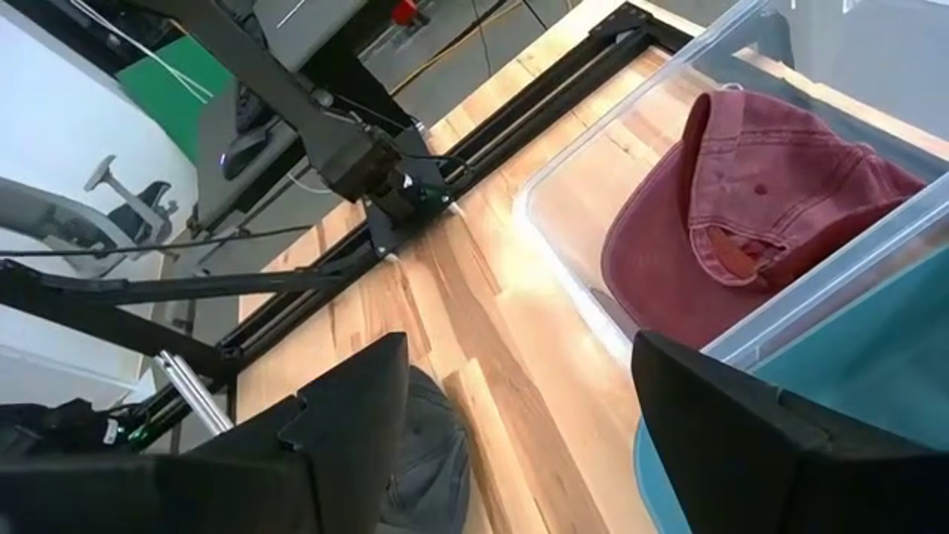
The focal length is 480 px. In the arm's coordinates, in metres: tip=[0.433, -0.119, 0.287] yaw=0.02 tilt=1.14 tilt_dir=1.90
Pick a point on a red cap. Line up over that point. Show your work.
Red cap: at (756, 200)
Going straight down, the gripper lands: below the image
Error right in the image ~ 0.080 m
Error up in the image ~ 0.207 m
Image right, in the arm's axes = (cos(yaw), sin(yaw)) = (cos(0.02), sin(0.02)) = (1.000, 0.020)
Image up, in the arm's axes = (-sin(yaw), cos(yaw)) = (-0.020, 1.000)
Move = error right * image right + error up * image up = 0.080 * (1.000, 0.020) + 0.207 * (-0.020, 1.000) = (0.076, 0.209) m
Goal = tip + move = (0.433, -0.119) + (0.076, 0.209) = (0.509, 0.090) m
Length of the move = sqrt(0.076**2 + 0.209**2) = 0.222 m
Already lined up (within 0.02 m)? 0.222 >= 0.02, so no
